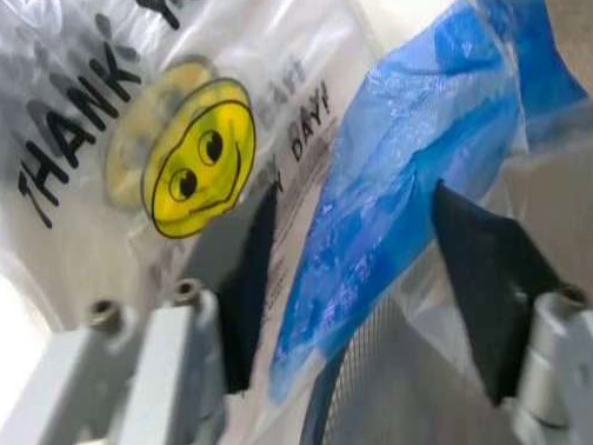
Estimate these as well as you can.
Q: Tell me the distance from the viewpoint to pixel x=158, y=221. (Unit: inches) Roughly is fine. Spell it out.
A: Twelve inches.
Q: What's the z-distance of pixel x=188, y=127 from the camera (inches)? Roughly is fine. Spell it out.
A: Twelve inches.
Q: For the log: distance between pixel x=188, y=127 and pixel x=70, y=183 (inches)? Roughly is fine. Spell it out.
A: Three inches.
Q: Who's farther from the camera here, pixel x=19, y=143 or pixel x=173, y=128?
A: Pixel x=173, y=128.
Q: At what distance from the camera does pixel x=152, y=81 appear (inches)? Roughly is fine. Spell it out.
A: Eleven inches.
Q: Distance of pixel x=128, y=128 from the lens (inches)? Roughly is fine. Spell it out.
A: Eleven inches.
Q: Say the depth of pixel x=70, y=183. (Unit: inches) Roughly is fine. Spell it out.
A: Eleven inches.
